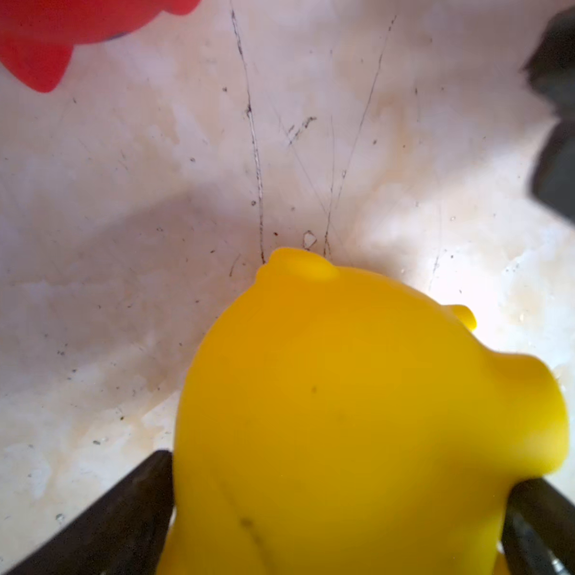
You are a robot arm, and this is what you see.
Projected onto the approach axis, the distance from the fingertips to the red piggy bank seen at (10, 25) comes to 0.04m.
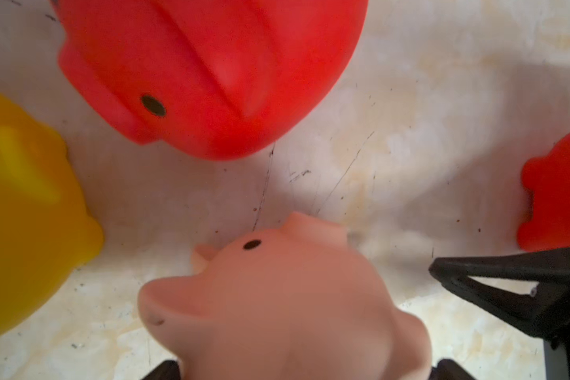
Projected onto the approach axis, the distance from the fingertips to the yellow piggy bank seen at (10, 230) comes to 0.01m.
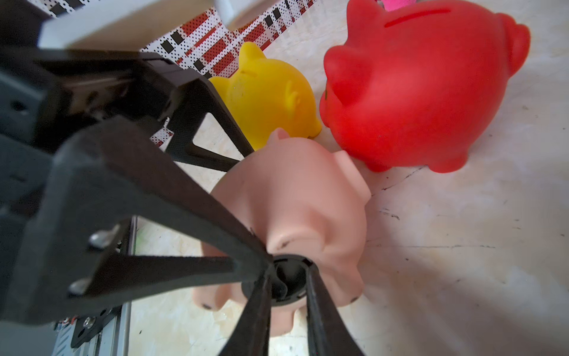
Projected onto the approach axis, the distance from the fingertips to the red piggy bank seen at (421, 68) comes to 0.06m.
